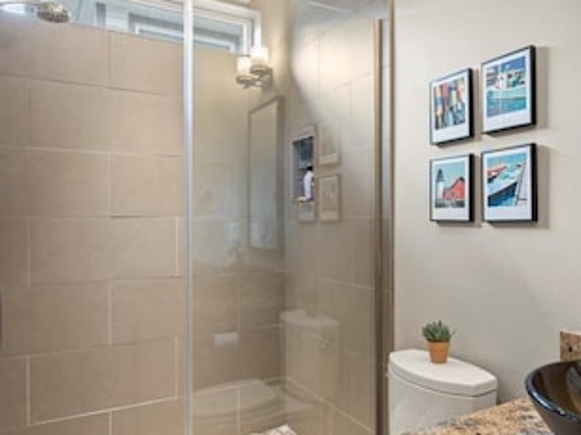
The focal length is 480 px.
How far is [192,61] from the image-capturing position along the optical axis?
2.02m

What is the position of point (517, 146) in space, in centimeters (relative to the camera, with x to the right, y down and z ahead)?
(71, -22, 140)

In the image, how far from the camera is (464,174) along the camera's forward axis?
63.2 inches

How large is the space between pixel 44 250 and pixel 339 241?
1.37m

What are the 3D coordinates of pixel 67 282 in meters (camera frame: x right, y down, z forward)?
(-1.01, 0.31, 2.51)

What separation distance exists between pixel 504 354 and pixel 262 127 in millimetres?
1383

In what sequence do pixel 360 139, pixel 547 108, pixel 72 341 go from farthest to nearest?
1. pixel 72 341
2. pixel 360 139
3. pixel 547 108

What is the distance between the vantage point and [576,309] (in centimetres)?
121

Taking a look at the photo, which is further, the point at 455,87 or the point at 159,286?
the point at 159,286

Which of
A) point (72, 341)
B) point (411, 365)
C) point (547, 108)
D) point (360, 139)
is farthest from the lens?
point (72, 341)

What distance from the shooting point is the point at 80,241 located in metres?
2.53

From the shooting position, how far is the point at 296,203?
7.42 ft

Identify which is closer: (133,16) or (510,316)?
(510,316)

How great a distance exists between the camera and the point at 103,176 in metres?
2.56

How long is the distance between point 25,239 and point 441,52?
2012 millimetres

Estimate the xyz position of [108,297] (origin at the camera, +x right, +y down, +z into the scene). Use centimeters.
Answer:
(-85, 40, 257)

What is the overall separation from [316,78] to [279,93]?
19 centimetres

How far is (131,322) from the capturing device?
2.60 m

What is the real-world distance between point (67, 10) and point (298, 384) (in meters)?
2.05

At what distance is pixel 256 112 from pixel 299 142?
229mm

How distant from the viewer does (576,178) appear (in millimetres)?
1219

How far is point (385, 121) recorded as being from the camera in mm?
2066

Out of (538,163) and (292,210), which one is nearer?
(538,163)
